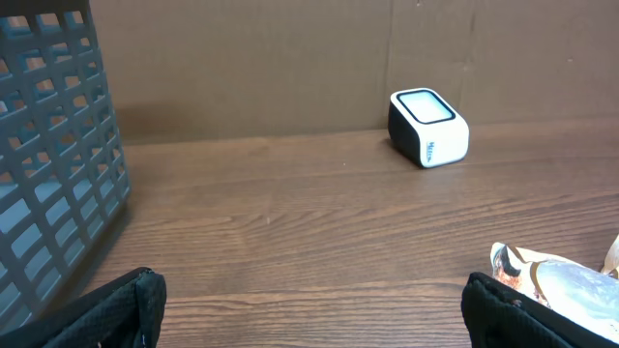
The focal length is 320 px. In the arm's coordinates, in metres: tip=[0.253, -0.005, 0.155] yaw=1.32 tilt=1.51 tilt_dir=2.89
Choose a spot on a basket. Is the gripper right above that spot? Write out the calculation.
Basket: at (63, 173)
Where the gripper would land: below the image
Offset right in the image ≈ -0.212 m
Offset up in the image ≈ 0.164 m
Image right, in the arm's axes = (cos(yaw), sin(yaw)) = (cos(1.32), sin(1.32)) = (0.248, 0.969)
Image up, in the arm's axes = (-sin(yaw), cos(yaw)) = (-0.969, 0.248)
Move = offset right · image right + offset up · image up = -0.212 · (0.248, 0.969) + 0.164 · (-0.969, 0.248) = (-0.211, -0.165) m
New position = tip + move = (0.253, -0.005) + (-0.211, -0.165) = (0.042, -0.170) m
Distance to move = √((-0.211)² + (-0.165)²) = 0.268 m
Lined up (within 0.02 m)? 0.268 ≥ 0.02, so no
